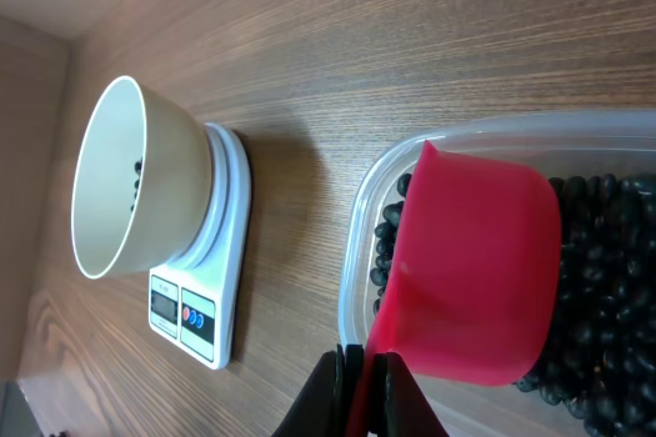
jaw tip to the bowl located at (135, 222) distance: 24.8 cm
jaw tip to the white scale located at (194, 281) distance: 32.0 cm
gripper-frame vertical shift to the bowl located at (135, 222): 4.5 cm down
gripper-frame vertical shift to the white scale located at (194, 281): 13.3 cm down
